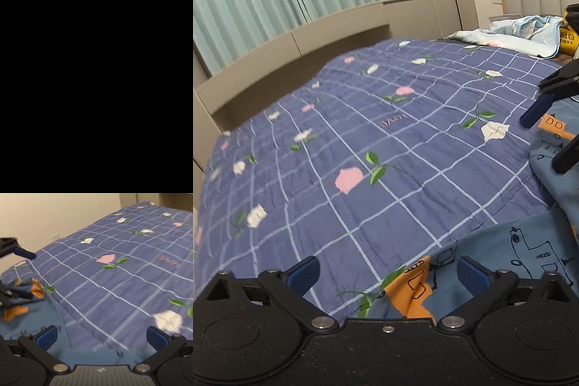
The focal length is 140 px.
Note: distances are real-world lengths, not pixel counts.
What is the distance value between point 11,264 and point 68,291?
1.132 m

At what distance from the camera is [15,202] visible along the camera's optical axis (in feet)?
2.937

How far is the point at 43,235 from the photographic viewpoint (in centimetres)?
121.0

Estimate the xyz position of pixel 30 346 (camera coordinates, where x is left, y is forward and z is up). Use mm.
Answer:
(39, 71, -33)

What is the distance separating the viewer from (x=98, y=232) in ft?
1.781

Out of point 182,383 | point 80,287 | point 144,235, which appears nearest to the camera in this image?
point 182,383

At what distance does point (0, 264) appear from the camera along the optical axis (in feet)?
3.462

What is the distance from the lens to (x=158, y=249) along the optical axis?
367mm

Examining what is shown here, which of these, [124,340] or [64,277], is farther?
[64,277]

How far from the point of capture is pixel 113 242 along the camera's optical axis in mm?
446

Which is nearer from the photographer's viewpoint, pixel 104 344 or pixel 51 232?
pixel 104 344

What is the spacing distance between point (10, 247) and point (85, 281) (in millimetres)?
190

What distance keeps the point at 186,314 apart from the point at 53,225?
1.351 m

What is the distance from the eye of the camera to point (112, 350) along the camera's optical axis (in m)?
0.189

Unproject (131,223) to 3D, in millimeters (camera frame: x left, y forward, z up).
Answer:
(-156, 571, 299)

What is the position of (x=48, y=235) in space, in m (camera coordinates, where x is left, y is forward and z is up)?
(0.467, 1.246, 0.519)

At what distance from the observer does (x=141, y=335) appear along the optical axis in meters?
0.198

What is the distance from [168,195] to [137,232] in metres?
1.303

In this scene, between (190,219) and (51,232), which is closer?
(190,219)

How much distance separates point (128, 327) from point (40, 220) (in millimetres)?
1284

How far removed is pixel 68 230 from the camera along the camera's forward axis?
1351 mm

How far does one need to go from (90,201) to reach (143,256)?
1.339 metres

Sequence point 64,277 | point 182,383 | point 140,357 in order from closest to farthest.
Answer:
point 182,383 → point 140,357 → point 64,277
